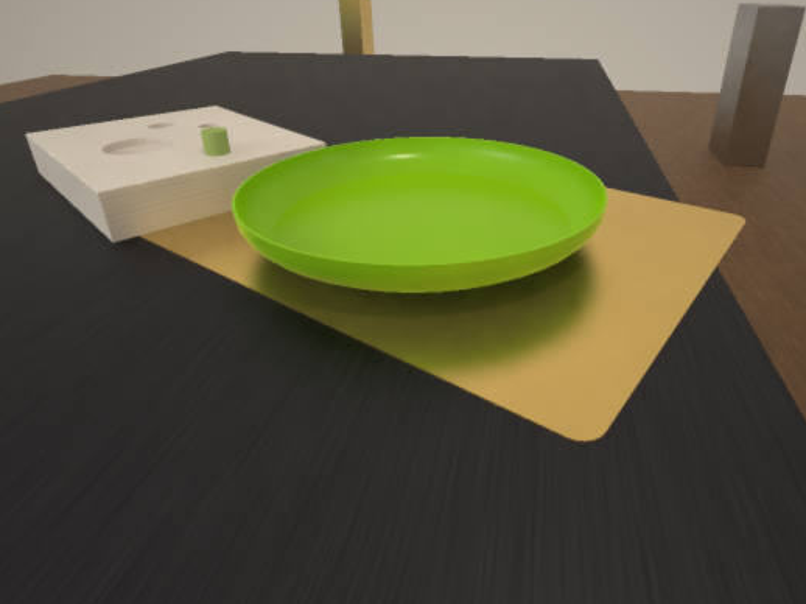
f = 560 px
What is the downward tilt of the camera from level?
31 deg
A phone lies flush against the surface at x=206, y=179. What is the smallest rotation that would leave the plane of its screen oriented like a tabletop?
90 deg
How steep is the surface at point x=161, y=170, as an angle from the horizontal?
1 deg
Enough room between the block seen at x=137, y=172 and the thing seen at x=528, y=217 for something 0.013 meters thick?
no
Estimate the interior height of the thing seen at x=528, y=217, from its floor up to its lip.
0.025 meters
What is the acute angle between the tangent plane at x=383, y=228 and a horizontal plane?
0 deg
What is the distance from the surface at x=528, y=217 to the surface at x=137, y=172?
0.265 meters
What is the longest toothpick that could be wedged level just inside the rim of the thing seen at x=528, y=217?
0.230 meters
